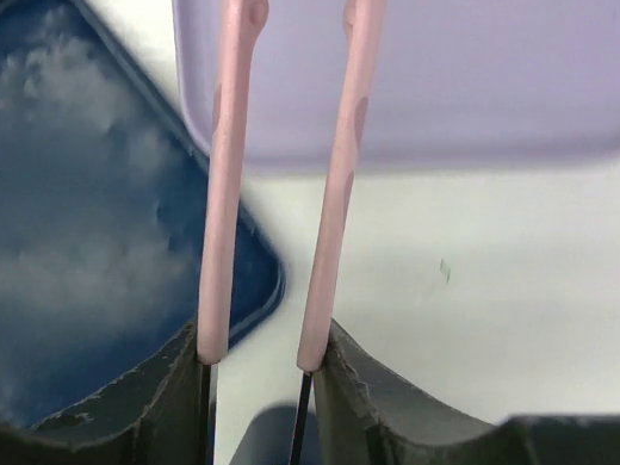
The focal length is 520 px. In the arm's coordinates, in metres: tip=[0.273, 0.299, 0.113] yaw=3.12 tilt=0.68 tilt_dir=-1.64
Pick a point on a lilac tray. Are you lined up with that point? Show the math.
Lilac tray: pixel (534, 67)
Going straight down, the gripper lands at: (255, 257)
Offset right in the picture ≈ 0.125 m
Offset up in the picture ≈ 0.088 m
Picture right, in the arm's axes = (cos(yaw), sin(yaw)) = (cos(3.12), sin(3.12)) = (-1.000, 0.022)
Picture up, in the arm's axes = (-sin(yaw), cos(yaw)) = (-0.022, -1.000)
Move = offset right × picture right + offset up × picture up = 0.125 × (-1.000, 0.022) + 0.088 × (-0.022, -1.000) = (-0.127, -0.085) m
Target = tip + move = (0.273, 0.299) + (-0.127, -0.085) = (0.146, 0.214) m
Distance to move = √((-0.127)² + (-0.085)²) = 0.153 m
Lined up (within 0.02 m)? 0.153 ≥ 0.02, so no
